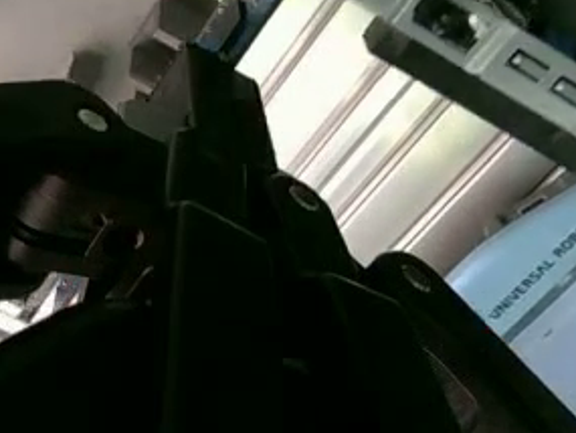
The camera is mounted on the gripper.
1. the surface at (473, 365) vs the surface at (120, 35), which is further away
The surface at (120, 35)
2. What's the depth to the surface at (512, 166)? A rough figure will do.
Approx. 45 centimeters
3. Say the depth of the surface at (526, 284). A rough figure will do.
Approx. 44 centimeters
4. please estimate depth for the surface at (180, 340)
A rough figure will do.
Approx. 8 centimeters
